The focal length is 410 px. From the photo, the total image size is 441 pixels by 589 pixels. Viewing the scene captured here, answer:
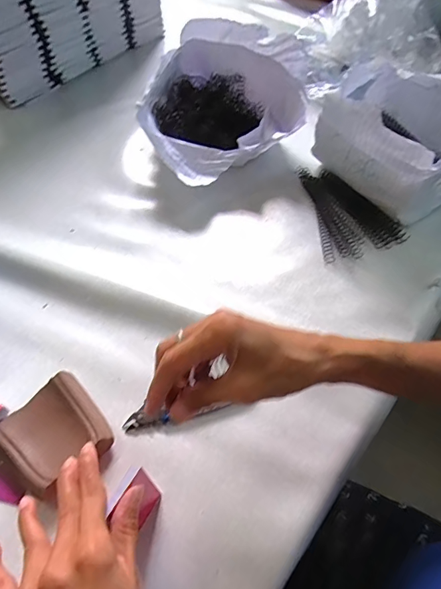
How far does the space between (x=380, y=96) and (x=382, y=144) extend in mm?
169

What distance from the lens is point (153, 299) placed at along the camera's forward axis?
482mm

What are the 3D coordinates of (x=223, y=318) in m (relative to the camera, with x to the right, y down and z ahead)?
(0.002, 0.016, 0.278)

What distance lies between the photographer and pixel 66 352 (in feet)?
1.47

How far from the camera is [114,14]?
0.83 metres

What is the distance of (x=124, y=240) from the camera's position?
1.795 ft

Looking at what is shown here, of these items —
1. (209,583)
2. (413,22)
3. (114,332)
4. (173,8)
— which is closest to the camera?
(209,583)

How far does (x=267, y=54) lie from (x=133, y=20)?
430mm

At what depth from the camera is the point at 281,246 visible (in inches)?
21.03

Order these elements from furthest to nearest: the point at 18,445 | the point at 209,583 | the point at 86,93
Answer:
1. the point at 86,93
2. the point at 18,445
3. the point at 209,583

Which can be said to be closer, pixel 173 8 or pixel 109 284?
pixel 109 284

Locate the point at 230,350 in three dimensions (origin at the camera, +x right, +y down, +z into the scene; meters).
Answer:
(0.007, 0.038, 0.280)

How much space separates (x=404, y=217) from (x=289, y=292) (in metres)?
0.19

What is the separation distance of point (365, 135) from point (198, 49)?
34.0 cm

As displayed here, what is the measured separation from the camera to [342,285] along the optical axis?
1.610ft

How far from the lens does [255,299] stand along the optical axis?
1.581 feet

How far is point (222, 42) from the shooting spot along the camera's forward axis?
0.63 meters

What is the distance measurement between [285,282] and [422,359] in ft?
0.73

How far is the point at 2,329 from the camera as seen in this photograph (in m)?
0.47

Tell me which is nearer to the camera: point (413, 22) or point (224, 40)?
point (224, 40)

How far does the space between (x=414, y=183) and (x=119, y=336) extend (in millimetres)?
385

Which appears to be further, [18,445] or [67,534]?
[18,445]

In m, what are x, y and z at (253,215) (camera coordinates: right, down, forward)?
(0.046, -0.112, 0.579)
